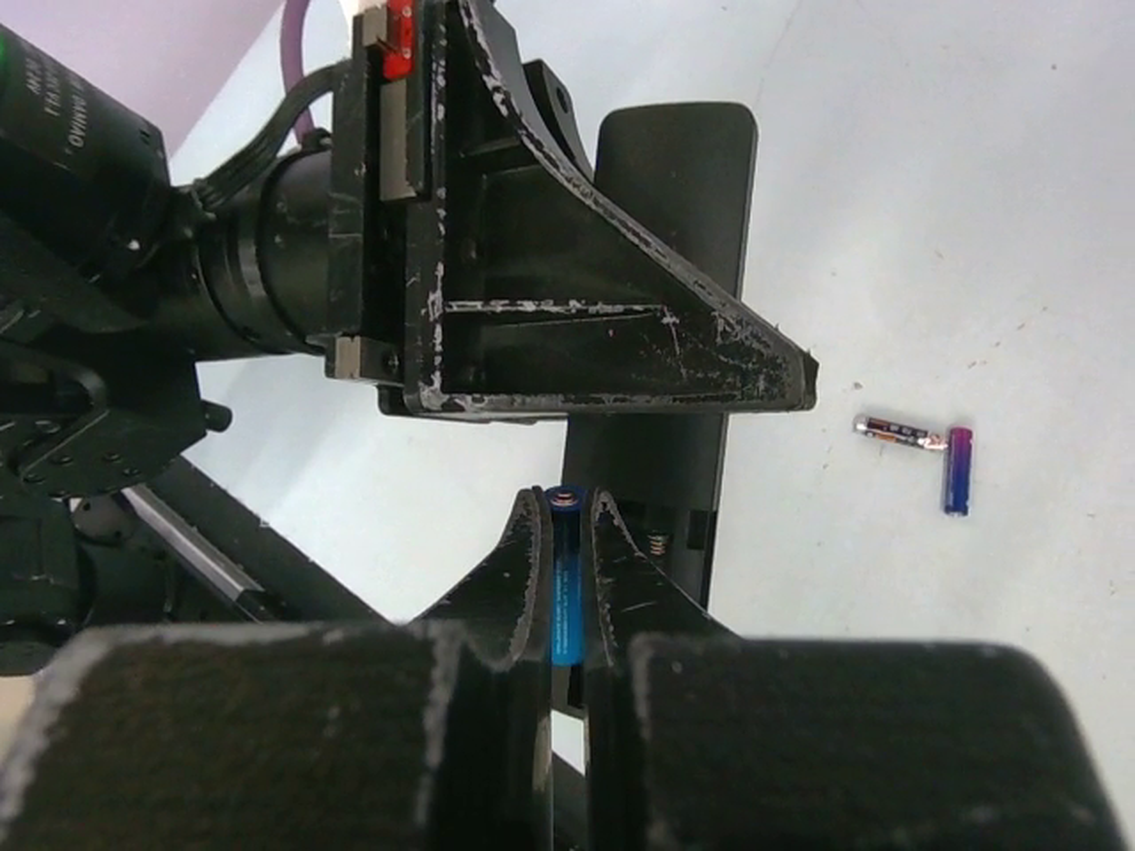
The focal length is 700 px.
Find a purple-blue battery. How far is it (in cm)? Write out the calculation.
Position in the image: (960, 442)
Endpoints: (956, 515), (960, 428)
Size in pixels = √((960 − 956)² + (515 − 428)²) = 87 px
Physical size ≈ 4.3 cm
Distance = focal length × physical size ÷ size in pixels = 700 × 4.3 ÷ 87 = 34.6 cm
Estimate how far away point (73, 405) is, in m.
0.21
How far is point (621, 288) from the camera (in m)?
0.15
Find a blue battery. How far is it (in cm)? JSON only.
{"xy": [564, 500], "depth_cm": 13.9}
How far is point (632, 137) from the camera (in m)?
0.17
